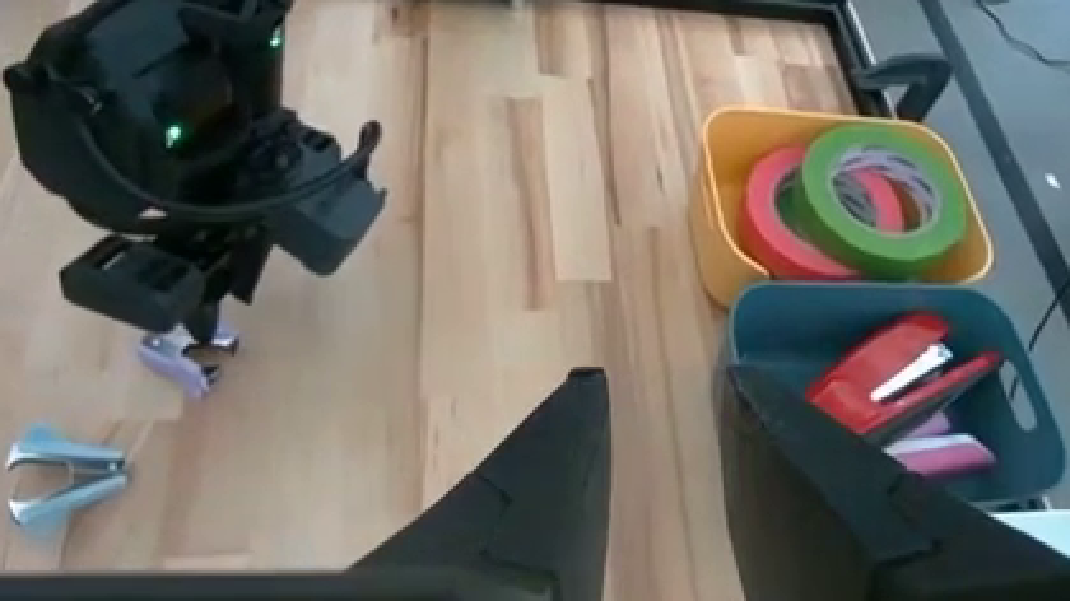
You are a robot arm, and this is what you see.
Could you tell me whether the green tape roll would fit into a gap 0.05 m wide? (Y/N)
N
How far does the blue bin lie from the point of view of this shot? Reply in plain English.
The blue bin sits about 0.556 m away.
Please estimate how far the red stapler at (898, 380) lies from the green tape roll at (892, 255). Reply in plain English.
About 0.089 m apart.
